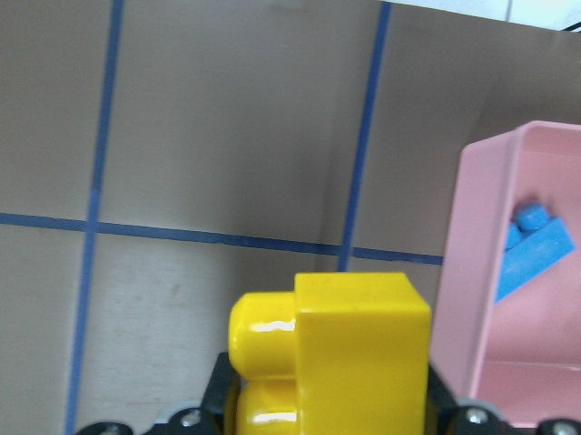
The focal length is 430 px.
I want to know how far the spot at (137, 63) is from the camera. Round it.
39 cm from the camera.
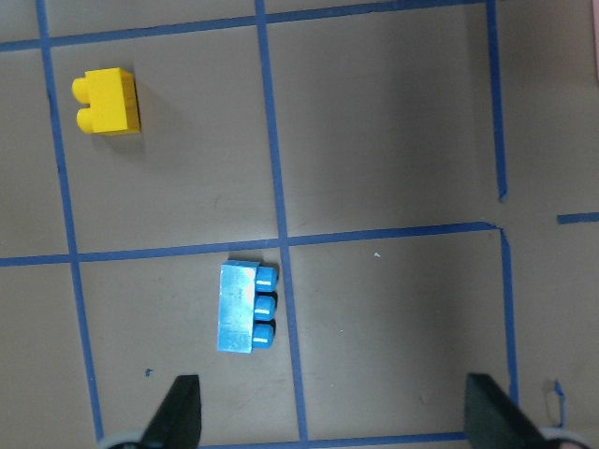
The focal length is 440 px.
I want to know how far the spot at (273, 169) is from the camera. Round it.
49 cm from the camera.
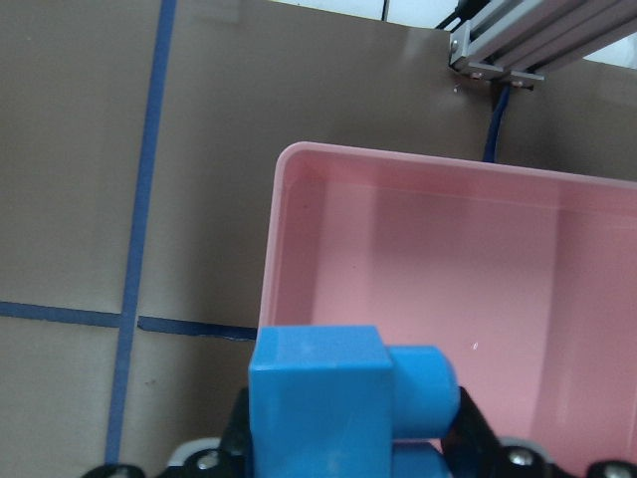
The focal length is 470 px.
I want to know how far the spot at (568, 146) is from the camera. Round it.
36 cm from the camera.
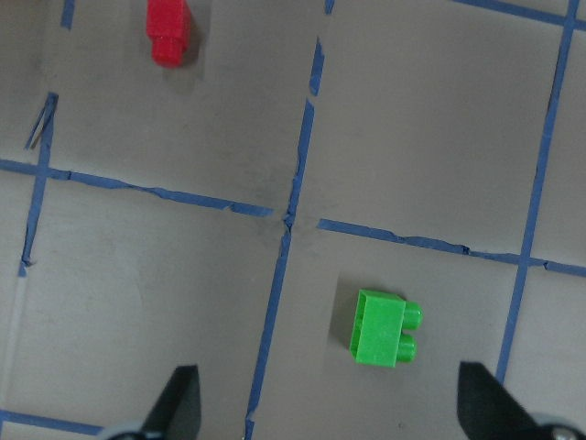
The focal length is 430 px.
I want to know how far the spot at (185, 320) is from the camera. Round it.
41 cm from the camera.
